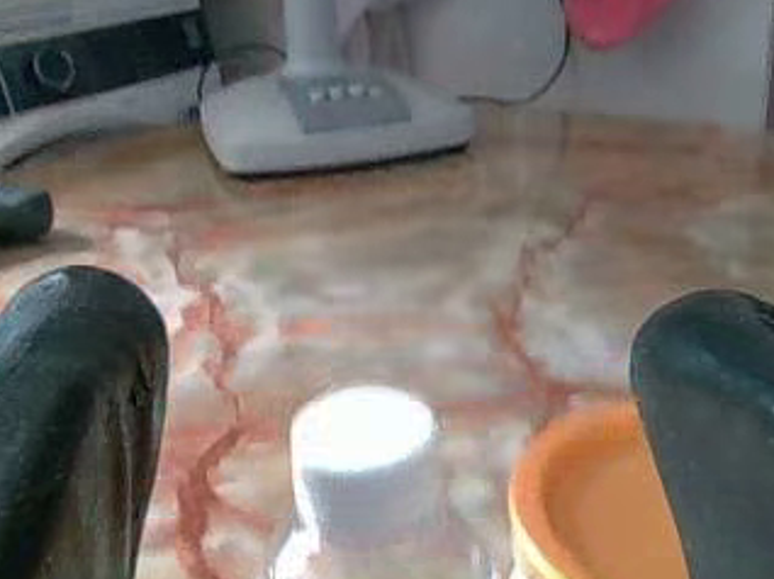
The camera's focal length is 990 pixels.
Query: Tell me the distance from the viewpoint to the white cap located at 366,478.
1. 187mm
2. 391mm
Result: 1.
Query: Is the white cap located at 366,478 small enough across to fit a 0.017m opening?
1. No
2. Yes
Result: 1.
